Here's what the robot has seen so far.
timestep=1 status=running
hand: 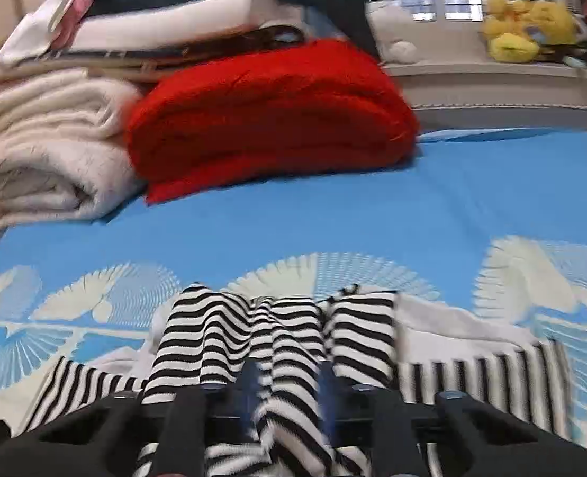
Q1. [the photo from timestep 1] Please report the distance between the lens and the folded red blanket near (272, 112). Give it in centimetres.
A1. ~68.4 cm

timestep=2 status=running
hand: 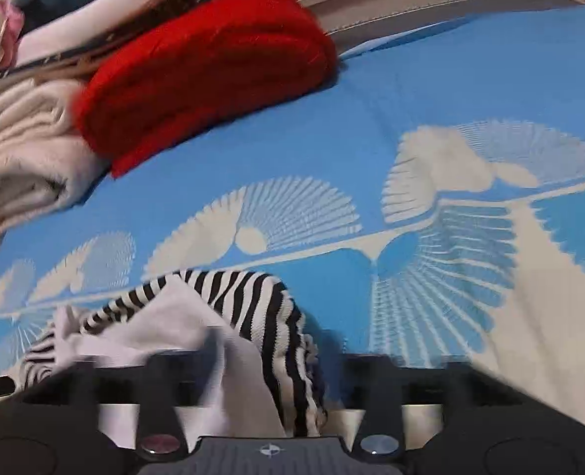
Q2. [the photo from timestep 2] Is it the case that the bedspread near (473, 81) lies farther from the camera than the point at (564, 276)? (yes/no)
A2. yes

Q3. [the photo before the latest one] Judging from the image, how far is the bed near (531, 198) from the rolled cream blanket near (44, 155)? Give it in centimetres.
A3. ~95.6 cm

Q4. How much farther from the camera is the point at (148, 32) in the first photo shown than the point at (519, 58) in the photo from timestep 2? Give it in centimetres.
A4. 25.0 cm

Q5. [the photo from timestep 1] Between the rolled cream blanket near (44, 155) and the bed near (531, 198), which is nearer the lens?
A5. the bed

